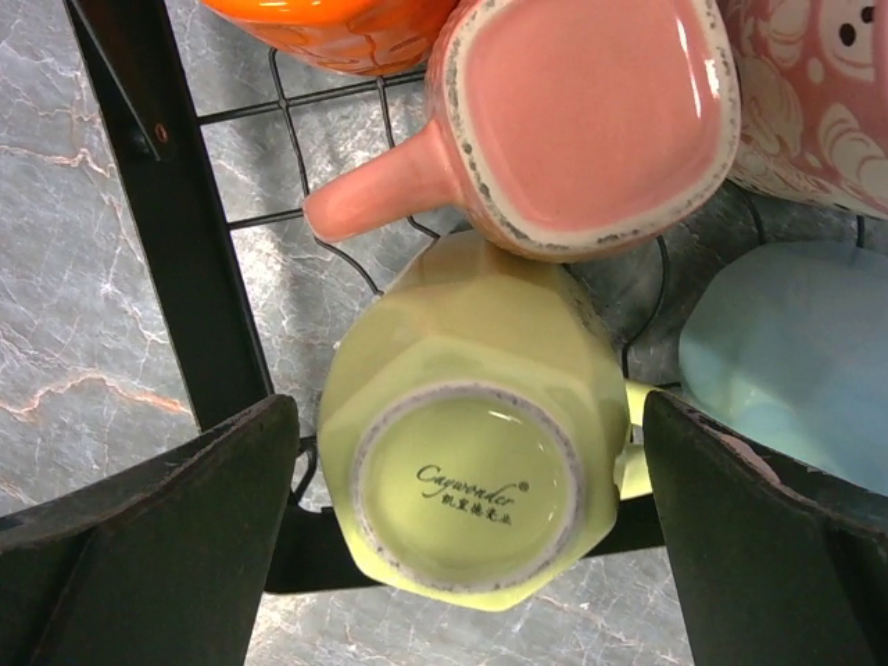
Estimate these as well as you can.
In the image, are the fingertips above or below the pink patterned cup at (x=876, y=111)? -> Below
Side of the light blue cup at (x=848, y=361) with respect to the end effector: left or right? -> Right
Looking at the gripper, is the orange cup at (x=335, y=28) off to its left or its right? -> Left
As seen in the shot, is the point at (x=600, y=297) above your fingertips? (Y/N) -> Y
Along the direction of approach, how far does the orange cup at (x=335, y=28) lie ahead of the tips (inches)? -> 2.2 inches
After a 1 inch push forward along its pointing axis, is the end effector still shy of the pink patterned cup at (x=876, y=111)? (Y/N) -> N
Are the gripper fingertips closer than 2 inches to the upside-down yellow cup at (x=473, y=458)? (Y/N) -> Y
